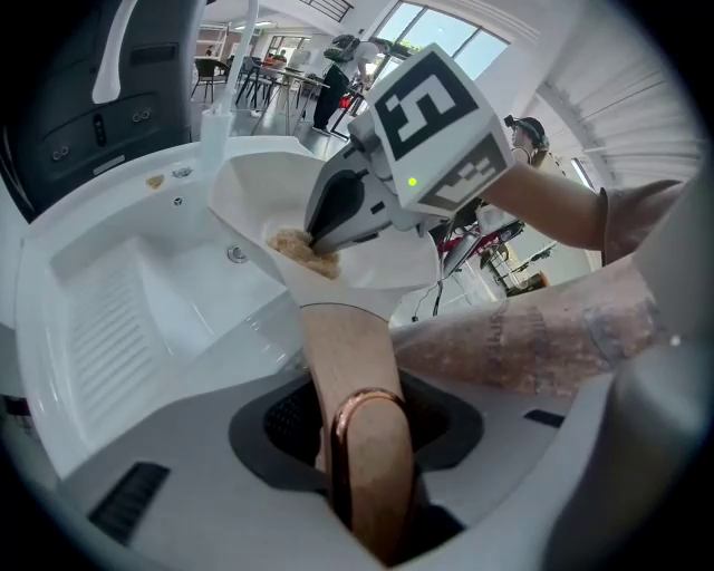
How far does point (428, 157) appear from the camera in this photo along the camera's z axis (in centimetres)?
6.4

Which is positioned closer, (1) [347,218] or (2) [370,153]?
(2) [370,153]

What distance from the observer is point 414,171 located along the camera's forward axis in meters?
0.07

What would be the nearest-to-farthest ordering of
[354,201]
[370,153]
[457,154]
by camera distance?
[457,154], [370,153], [354,201]

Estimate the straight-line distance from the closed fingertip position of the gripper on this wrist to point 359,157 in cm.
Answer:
16.4

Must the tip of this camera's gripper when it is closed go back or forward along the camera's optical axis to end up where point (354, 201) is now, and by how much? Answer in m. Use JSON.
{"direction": "forward", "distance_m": 0.035}

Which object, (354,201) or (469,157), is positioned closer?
(469,157)

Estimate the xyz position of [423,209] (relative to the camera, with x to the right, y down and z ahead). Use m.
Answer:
(0.039, -0.044, 0.090)

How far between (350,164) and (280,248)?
10.1cm

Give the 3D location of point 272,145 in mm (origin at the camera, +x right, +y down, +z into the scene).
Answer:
(-220, -365, 339)

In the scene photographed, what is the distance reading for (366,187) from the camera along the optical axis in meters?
0.13

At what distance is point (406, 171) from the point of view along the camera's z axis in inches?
2.97

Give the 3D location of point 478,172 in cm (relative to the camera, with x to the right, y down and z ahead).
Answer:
(6.5, -6.0, 6.8)

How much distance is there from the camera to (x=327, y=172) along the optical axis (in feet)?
0.49

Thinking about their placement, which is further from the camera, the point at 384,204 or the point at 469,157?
the point at 384,204

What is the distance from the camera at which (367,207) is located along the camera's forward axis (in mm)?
136

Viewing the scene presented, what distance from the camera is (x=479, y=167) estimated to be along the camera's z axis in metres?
0.07

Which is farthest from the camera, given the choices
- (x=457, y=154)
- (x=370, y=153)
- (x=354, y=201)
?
(x=354, y=201)

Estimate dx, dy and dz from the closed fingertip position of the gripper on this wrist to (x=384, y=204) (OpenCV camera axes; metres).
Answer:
(0.014, -0.118, 0.017)

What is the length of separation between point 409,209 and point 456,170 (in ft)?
0.10

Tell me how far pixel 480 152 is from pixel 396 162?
0.04 m

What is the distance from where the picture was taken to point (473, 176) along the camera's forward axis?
7.2 centimetres

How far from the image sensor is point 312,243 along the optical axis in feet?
0.59

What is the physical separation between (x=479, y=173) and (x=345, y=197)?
116 mm

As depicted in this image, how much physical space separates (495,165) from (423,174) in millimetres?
47

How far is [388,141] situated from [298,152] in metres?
0.46
